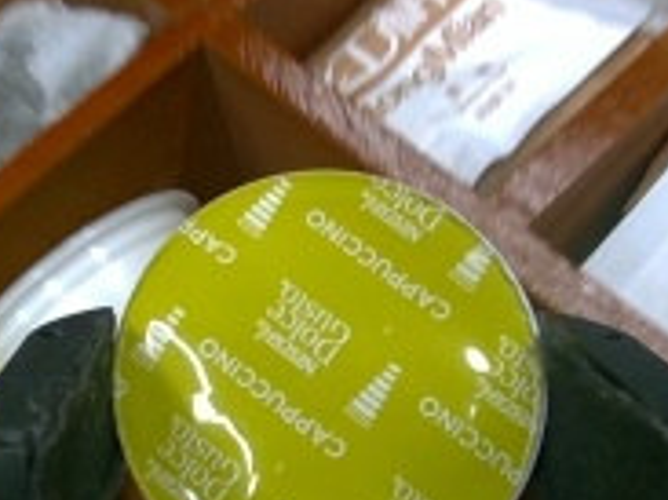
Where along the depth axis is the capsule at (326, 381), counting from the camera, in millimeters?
86
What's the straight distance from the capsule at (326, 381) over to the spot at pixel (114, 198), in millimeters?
74
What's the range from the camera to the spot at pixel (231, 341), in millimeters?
87
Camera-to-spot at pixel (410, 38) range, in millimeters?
155
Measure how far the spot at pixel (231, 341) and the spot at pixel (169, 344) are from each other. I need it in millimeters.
7
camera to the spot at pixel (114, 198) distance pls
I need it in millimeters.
144
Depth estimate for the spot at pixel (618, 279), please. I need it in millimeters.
123
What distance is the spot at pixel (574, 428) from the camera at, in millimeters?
82
